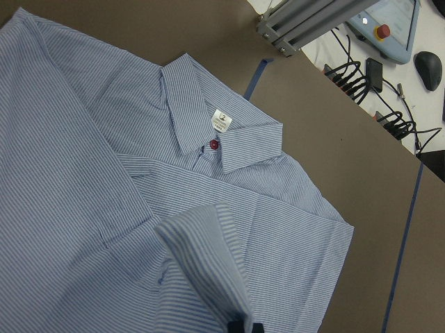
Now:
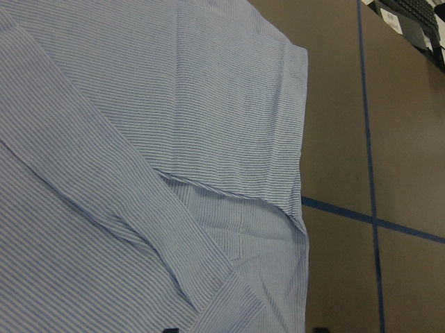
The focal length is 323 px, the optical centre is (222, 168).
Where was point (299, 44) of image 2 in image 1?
[348, 221]
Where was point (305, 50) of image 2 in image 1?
[352, 227]
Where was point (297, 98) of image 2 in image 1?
[332, 273]
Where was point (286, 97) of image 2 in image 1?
[323, 272]
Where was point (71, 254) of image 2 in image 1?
out of view
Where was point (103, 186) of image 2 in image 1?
out of view
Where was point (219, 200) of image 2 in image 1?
out of view
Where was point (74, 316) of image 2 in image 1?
out of view
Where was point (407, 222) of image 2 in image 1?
out of view
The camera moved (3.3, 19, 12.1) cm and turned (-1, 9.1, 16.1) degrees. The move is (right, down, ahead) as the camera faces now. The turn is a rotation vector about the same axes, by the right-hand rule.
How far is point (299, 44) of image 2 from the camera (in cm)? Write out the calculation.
In image 1: (348, 221)
Lens distortion: small
Corrected for the turn = (348, 221) rotated by (1, -9.1, -16.1) degrees = (301, 185)
Shift in y = 185 − 44 = 141 px
Pixels from centre = 185 − 168 = 17 px
Depth = (focal length × move down − pixels from centre × move ahead) / shift = (323 × 19 − 17 × 12.1) / 141 = (6137 − 205.7) / 141 = 5931.3 / 141 = 42.1 cm
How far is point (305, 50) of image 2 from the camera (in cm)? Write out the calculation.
In image 1: (352, 227)
Lens distortion: small
Corrected for the turn = (352, 227) rotated by (1, -9.1, -16.1) degrees = (306, 189)
Shift in y = 189 − 50 = 139 px
Pixels from centre = 189 − 168 = 21 px
Depth = (focal length × move down − pixels from centre × move ahead) / shift = (323 × 19 − 21 × 12.1) / 139 = (6137 − 254.1) / 139 = 5882.9 / 139 = 42.3 cm
